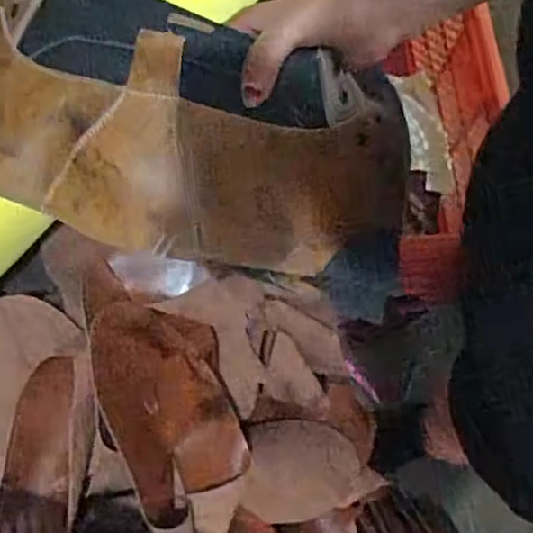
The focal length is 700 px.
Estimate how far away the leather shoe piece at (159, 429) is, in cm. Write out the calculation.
Opposite edges: (122, 300), (194, 521)
Actual span ~ 23.1 cm
Span in pixels = sqrt((194 - 122)**2 + (521 - 300)**2) = 232 px
Depth = focal length * actual span / span in pixels = 700 * 23.1 / 232 = 69.7 cm
